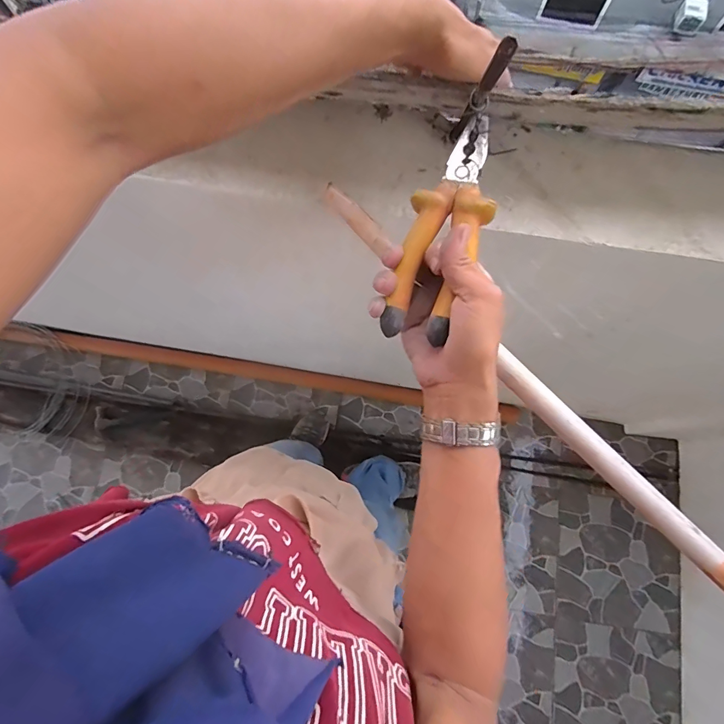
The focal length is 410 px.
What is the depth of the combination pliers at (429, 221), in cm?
32.9
